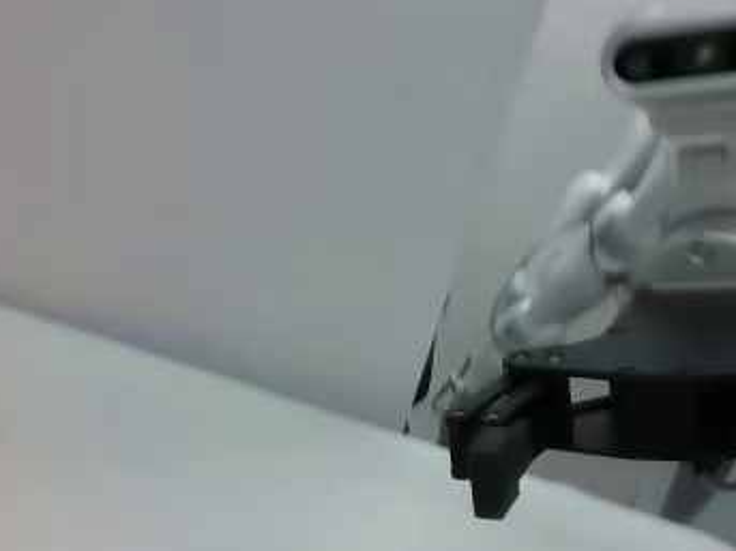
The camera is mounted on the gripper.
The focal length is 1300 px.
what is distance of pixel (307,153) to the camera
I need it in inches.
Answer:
That's 31.7in.
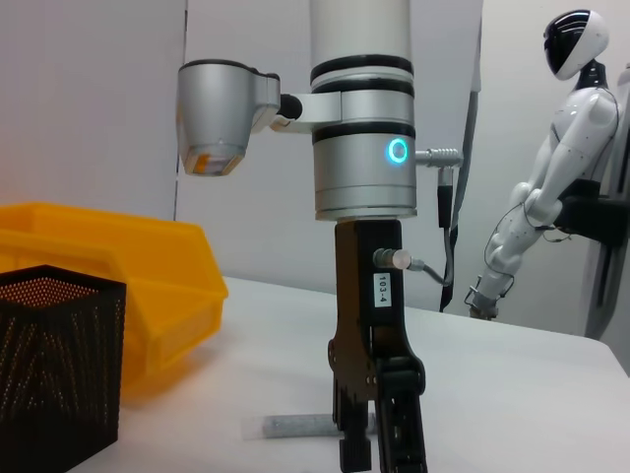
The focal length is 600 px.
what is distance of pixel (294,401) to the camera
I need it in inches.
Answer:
That's 19.3in.
